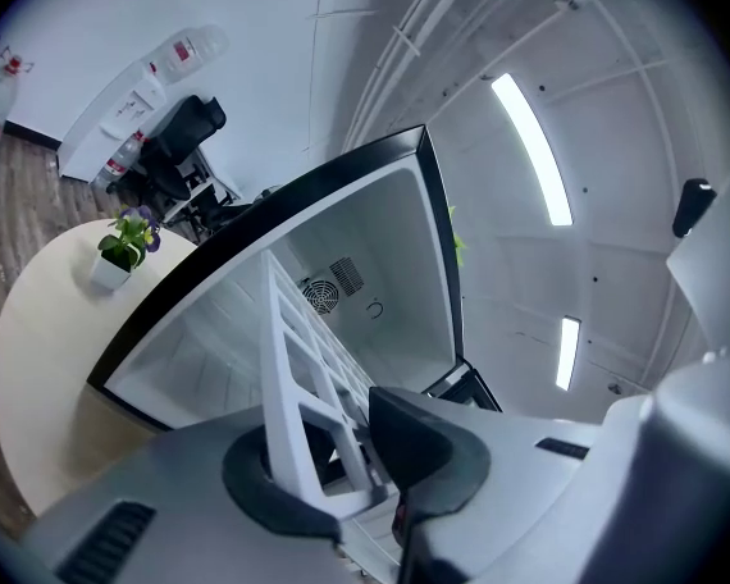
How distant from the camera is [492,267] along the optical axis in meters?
3.265

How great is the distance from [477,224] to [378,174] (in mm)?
3629

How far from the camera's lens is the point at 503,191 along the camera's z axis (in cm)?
221.9

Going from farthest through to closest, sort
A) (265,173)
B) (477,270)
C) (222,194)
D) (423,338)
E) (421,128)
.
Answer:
(477,270) > (265,173) > (222,194) > (423,338) > (421,128)

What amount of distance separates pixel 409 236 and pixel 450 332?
0.541 feet

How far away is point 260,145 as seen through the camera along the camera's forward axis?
87.00 inches

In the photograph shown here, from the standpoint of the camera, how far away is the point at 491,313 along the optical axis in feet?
12.863

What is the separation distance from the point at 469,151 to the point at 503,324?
3.316m

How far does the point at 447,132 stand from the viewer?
2304 millimetres

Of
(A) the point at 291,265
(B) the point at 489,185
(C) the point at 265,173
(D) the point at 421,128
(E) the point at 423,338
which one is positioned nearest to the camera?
(D) the point at 421,128

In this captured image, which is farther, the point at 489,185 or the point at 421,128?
the point at 489,185

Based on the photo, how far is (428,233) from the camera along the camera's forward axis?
0.196 metres

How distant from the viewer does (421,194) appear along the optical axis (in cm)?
16.8

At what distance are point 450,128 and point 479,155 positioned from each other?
586 mm

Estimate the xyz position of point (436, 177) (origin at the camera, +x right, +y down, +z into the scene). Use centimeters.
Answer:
(6.8, -10.8, 16.5)

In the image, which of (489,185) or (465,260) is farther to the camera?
(465,260)

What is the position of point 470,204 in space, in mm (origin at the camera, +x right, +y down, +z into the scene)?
(1764, -1457, 2884)

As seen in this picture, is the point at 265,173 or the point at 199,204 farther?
the point at 265,173

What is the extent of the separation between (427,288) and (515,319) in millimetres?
4263

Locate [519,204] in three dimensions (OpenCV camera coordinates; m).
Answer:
(2.086, -1.183, 2.130)

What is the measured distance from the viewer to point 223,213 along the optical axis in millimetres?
1720

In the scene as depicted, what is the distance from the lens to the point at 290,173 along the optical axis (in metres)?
3.405

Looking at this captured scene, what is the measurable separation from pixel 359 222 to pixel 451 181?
3417 mm
